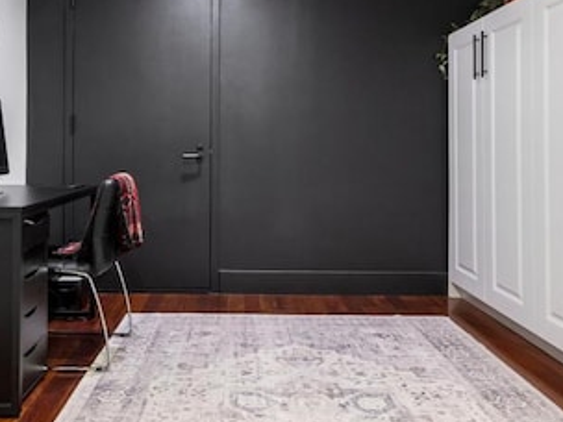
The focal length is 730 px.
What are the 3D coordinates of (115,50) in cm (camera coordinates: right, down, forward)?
(-115, -111, 497)

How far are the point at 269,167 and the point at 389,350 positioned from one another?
1.89 m

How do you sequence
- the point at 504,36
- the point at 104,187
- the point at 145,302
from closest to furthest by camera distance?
the point at 104,187
the point at 504,36
the point at 145,302

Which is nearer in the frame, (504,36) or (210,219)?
(504,36)

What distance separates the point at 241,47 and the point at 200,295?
1.74 m

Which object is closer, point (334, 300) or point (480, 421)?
point (480, 421)

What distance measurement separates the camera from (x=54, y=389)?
288 cm

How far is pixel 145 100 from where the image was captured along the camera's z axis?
499 centimetres

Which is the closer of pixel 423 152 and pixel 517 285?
pixel 517 285

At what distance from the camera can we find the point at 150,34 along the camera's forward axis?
498 cm

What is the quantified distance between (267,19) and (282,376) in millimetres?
2787

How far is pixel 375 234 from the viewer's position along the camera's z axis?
5.13 meters

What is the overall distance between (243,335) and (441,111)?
2.27m

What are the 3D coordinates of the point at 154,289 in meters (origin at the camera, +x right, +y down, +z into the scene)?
(-0.89, 0.55, 5.06)

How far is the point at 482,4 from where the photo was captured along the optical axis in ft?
15.5

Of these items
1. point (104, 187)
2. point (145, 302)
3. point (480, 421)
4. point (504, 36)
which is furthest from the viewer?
point (145, 302)

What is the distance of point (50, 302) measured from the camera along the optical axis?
164 inches

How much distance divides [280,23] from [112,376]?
2896 millimetres

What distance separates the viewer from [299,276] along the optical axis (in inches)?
201

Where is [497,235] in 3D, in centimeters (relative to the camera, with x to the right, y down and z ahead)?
(114, 13, 399)

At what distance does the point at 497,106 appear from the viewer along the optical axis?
396 centimetres

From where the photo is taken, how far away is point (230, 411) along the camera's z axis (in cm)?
266

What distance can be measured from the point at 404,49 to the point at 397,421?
3.14 m
